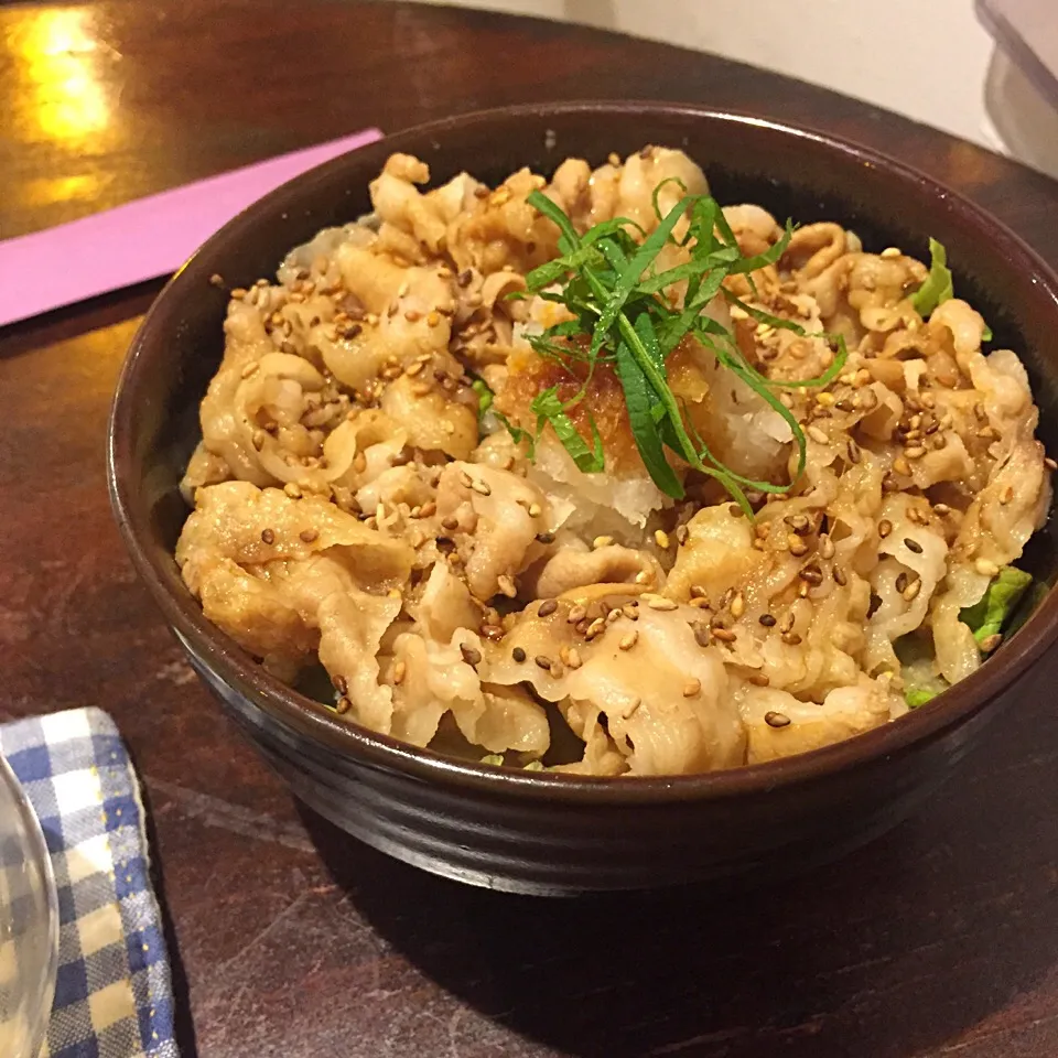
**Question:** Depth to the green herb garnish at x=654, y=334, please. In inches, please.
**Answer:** 11.4 in

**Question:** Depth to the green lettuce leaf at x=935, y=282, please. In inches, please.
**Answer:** 12.8 in

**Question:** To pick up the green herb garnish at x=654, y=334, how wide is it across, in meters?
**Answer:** 0.058 m

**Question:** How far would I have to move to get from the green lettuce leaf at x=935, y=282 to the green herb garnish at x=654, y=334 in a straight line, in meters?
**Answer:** 0.067 m

